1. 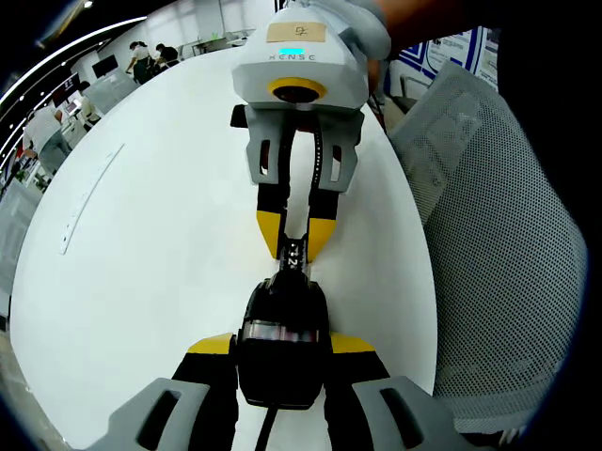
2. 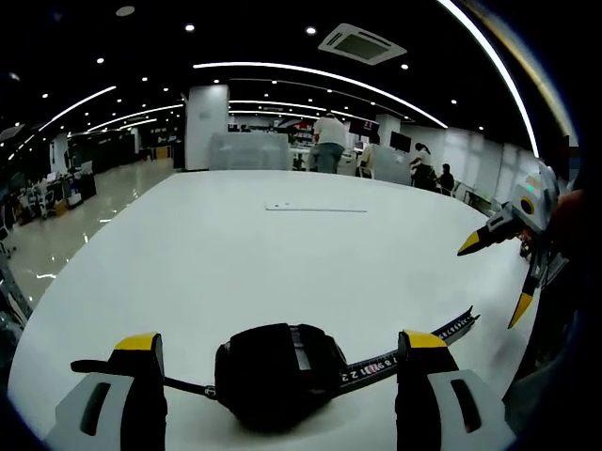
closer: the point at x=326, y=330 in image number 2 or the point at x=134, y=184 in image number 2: the point at x=326, y=330 in image number 2
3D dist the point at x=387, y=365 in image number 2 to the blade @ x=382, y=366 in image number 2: 0.006 m
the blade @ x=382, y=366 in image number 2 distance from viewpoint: 0.150 m
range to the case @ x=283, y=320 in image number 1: 0.086 m
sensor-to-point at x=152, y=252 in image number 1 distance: 0.196 m
